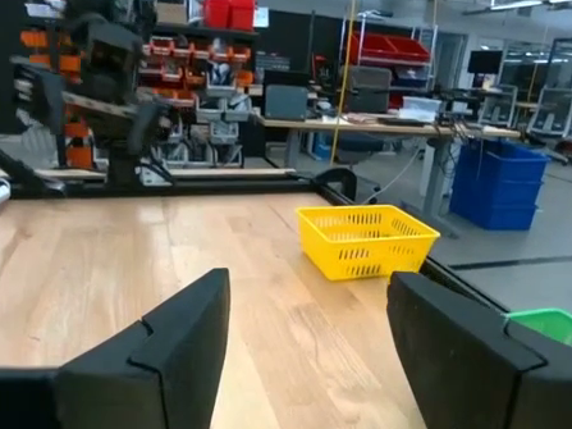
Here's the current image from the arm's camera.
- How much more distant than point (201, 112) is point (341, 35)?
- 2.28 m
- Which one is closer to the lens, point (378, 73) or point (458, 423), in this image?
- point (458, 423)
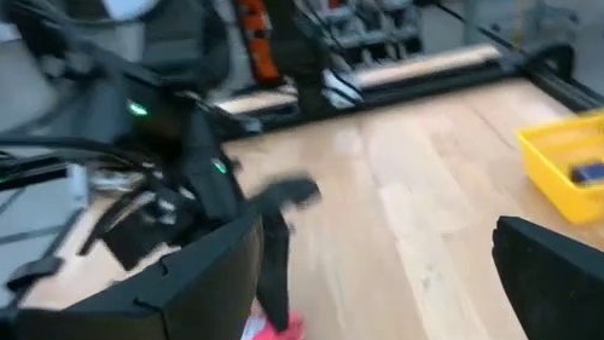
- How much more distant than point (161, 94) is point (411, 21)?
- 1.81 m
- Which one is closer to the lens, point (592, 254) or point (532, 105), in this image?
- point (592, 254)
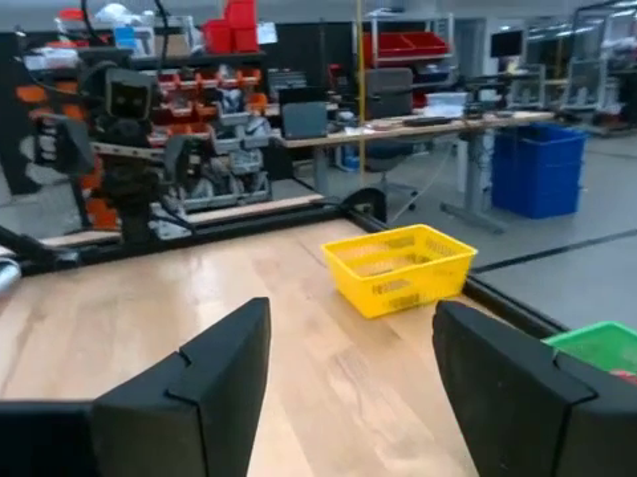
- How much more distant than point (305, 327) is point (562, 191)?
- 2.66 m
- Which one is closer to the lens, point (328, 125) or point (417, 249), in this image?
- point (417, 249)
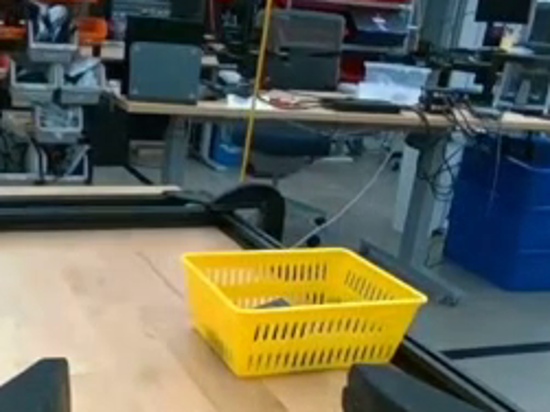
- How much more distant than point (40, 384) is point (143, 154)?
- 4.39 m
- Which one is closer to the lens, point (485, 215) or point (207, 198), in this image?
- point (207, 198)
